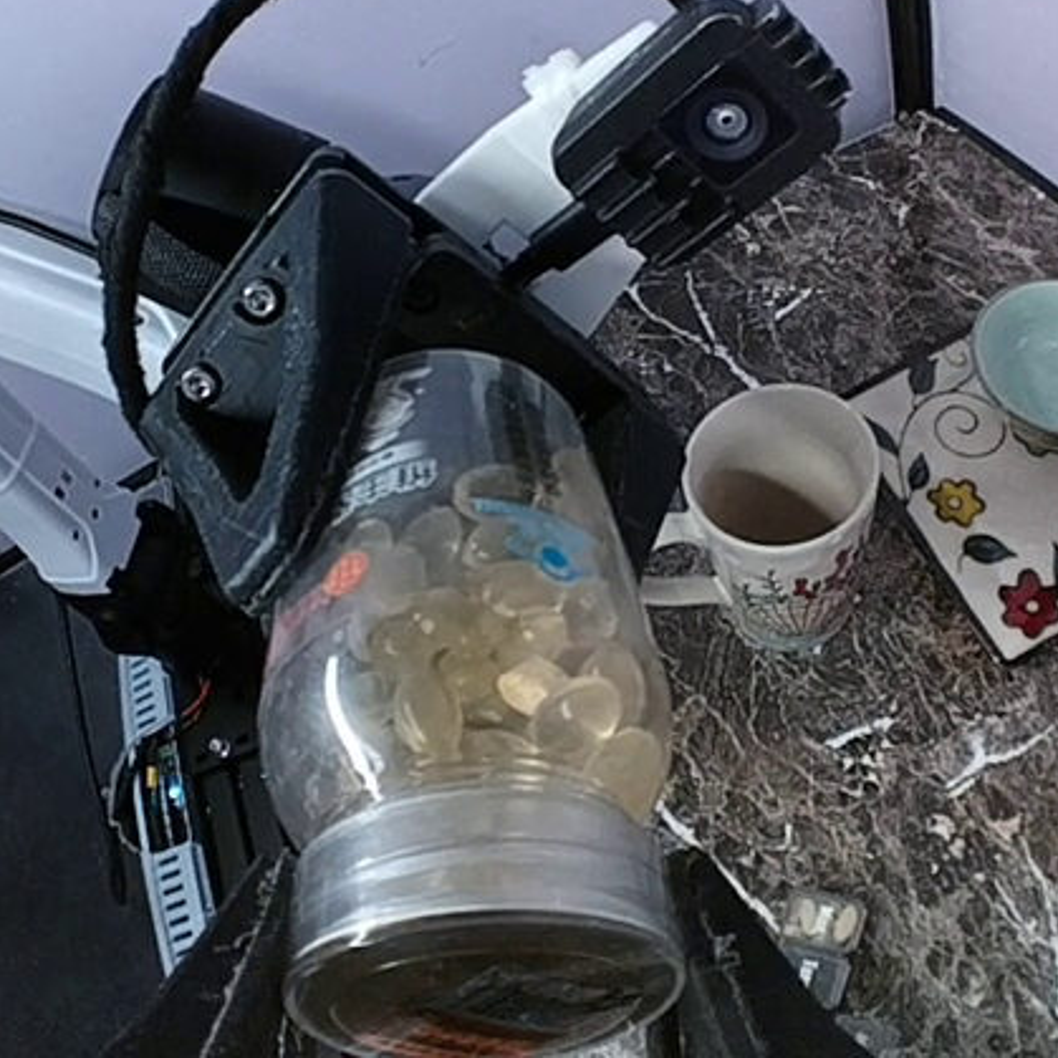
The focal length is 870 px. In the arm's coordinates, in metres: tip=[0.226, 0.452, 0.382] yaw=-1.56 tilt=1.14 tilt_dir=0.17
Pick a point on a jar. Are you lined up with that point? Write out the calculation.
Jar: at (465, 703)
Where the gripper would land, going straight down: (481, 892)
Offset right in the picture ≈ 0.006 m
Offset up in the picture ≈ 0.014 m
Picture right, in the arm's axes = (cos(yaw), sin(yaw)) = (cos(-1.56), sin(-1.56)) = (0.011, -1.000)
Picture up, in the arm's axes = (-sin(yaw), cos(yaw)) = (1.000, 0.011)
Move = offset right × picture right + offset up × picture up = 0.006 × (0.011, -1.000) + 0.014 × (1.000, 0.011) = (0.014, -0.006) m
Goal = tip + move = (0.226, 0.452) + (0.014, -0.006) = (0.240, 0.446) m
Length of the move = √(0.014² + (-0.006)²) = 0.015 m
Lined up (within 0.02 m)? 0.015 < 0.02, so yes
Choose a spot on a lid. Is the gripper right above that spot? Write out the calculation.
Lid: at (470, 917)
Where the gripper would land, going straight down: (481, 892)
Offset right in the picture ≈ 0.009 m
Offset up in the picture ≈ -0.008 m
Picture right, in the arm's axes = (cos(yaw), sin(yaw)) = (cos(-1.56), sin(-1.56)) = (0.011, -1.000)
Picture up, in the arm's axes = (-sin(yaw), cos(yaw)) = (1.000, 0.011)
Move = offset right × picture right + offset up × picture up = 0.009 × (0.011, -1.000) + (-0.008) × (1.000, 0.011) = (-0.008, -0.009) m
Goal = tip + move = (0.226, 0.452) + (-0.008, -0.009) = (0.218, 0.443) m
Length of the move = √((-0.008)² + (-0.009)²) = 0.012 m
Lined up (within 0.02 m)? 0.012 < 0.02, so yes
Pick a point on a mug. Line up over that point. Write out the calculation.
Mug: at (781, 475)
Where the gripper would land, going straight down: (481, 892)
Offset right in the picture ≈ 0.070 m
Offset up in the picture ≈ 0.236 m
Picture right, in the arm's axes = (cos(yaw), sin(yaw)) = (cos(-1.56), sin(-1.56)) = (0.011, -1.000)
Picture up, in the arm's axes = (-sin(yaw), cos(yaw)) = (1.000, 0.011)
Move = offset right × picture right + offset up × picture up = 0.070 × (0.011, -1.000) + 0.236 × (1.000, 0.011) = (0.237, -0.067) m
Goal = tip + move = (0.226, 0.452) + (0.237, -0.067) = (0.463, 0.385) m
Length of the move = √(0.237² + (-0.067)²) = 0.246 m
Lined up already (within 0.02 m)? 0.246 ≥ 0.02, so no
